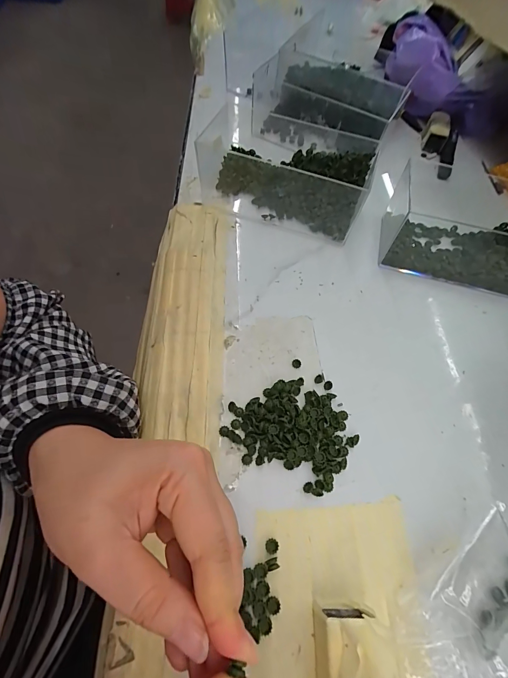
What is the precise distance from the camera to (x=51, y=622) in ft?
0.852

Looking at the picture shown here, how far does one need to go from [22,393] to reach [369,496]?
0.788 ft

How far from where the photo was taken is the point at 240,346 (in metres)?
0.288

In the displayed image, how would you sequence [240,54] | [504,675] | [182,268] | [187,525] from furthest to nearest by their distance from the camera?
[240,54] → [182,268] → [504,675] → [187,525]

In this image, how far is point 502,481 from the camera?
0.809ft

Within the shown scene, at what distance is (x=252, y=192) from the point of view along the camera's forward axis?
37.8cm

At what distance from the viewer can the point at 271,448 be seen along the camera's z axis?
24.2 centimetres

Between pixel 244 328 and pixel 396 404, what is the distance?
14.9cm

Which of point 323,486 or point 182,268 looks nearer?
point 323,486

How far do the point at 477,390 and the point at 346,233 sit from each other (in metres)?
0.201

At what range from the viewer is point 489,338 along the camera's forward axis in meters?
0.311

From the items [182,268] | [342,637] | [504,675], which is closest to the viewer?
[342,637]

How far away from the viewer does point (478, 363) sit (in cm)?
29.8

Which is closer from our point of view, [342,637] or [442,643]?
[342,637]

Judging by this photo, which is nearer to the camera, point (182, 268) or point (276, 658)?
point (276, 658)

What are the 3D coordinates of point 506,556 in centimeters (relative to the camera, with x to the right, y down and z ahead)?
(17.6, 15.1, 22.1)

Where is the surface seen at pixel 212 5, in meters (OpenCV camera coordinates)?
(-0.079, -0.637, 0.606)

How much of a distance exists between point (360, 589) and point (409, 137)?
1.753ft

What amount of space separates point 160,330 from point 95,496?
16.2cm

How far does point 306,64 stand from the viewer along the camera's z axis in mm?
455

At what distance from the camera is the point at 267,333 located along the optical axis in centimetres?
29.6

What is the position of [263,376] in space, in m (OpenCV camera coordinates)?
(0.009, 0.032, 0.274)

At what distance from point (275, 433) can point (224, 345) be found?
0.299ft
